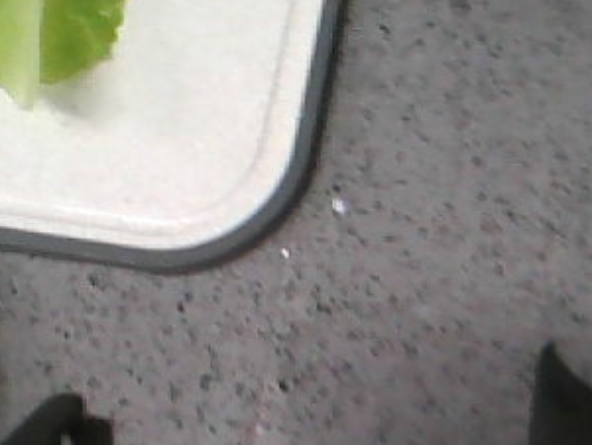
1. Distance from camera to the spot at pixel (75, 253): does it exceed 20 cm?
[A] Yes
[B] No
[A] Yes
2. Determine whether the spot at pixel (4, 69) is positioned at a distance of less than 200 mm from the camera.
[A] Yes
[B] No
[B] No
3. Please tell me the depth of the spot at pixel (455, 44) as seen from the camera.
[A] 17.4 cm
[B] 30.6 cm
[B] 30.6 cm
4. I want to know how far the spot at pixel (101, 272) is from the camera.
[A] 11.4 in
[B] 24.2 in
[A] 11.4 in
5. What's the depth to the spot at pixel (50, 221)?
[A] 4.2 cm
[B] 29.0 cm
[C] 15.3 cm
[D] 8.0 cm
[B] 29.0 cm
